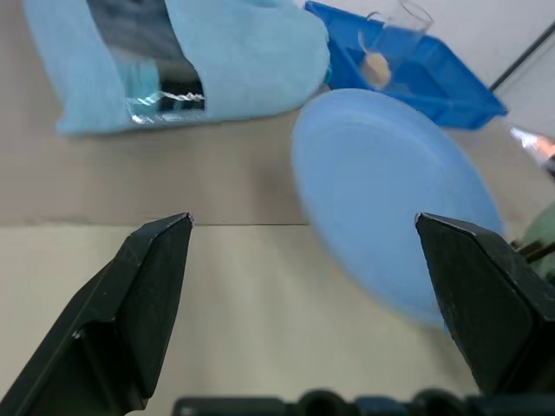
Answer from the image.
What is the depth value of the spot at (543,393)? Give it in cm. Format: JSON
Answer:
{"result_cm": 6.3}
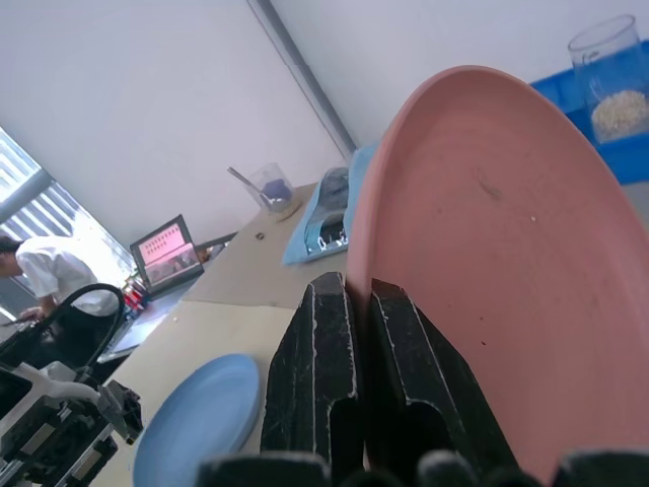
What is the depth value of the spot at (291,43)? Give it in cm. Format: JSON
Answer:
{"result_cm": 91.0}
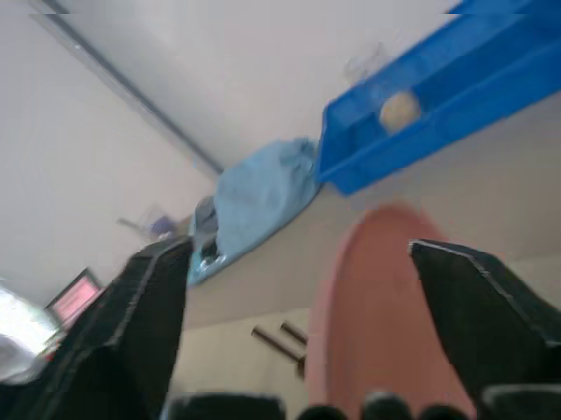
What is the depth value of the spot at (165,150)? Give it in cm. Format: JSON
Answer:
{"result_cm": 104.5}
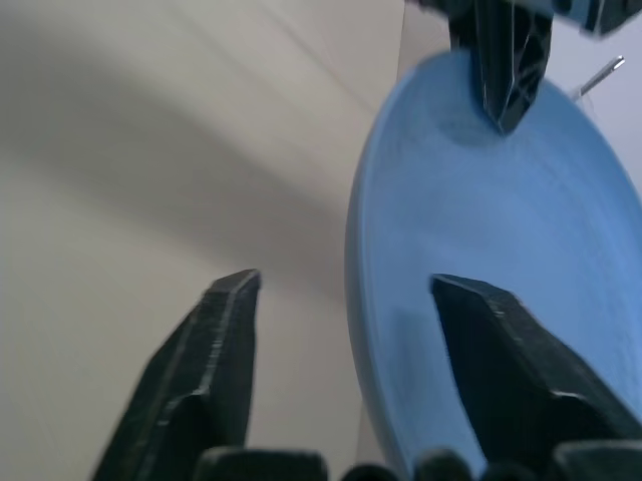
What is the depth value of the spot at (220,297)? Give it in cm. Format: JSON
Answer:
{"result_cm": 7.8}
